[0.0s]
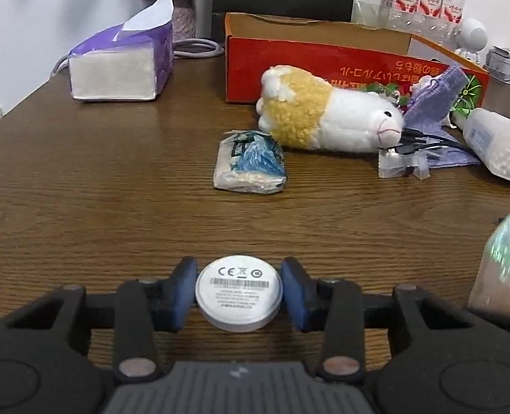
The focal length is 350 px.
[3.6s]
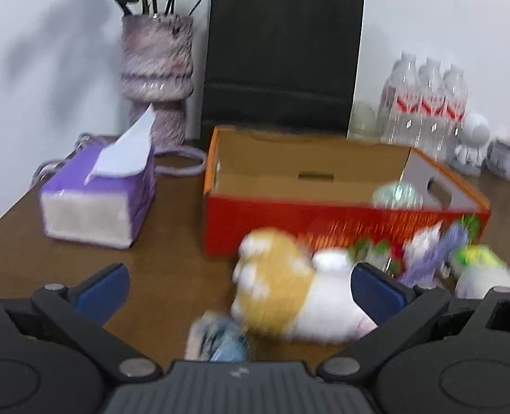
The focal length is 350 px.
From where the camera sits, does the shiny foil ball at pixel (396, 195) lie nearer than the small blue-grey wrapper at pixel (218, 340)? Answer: no
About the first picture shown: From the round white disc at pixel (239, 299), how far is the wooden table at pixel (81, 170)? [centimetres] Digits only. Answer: 17.1
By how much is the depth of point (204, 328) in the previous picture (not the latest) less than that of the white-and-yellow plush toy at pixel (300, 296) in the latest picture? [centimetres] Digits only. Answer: 8.8
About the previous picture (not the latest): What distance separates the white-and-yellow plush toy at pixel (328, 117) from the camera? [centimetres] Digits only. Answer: 25.5
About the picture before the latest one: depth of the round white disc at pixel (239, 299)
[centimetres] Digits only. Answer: 15.2
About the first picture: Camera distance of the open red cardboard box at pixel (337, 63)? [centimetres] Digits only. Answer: 33.4
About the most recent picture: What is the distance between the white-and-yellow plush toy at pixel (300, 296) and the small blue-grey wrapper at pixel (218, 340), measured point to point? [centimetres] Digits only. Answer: 6.6
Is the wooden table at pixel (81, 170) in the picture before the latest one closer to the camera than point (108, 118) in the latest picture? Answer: yes
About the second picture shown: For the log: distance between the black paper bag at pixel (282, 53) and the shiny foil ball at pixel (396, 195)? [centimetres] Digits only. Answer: 30.0
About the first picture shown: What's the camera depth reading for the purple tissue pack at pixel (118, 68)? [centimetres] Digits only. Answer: 32.5
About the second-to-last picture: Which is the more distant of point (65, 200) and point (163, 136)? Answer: point (163, 136)
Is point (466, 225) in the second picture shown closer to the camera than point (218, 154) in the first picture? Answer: no
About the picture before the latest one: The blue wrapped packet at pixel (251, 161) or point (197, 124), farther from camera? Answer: point (197, 124)
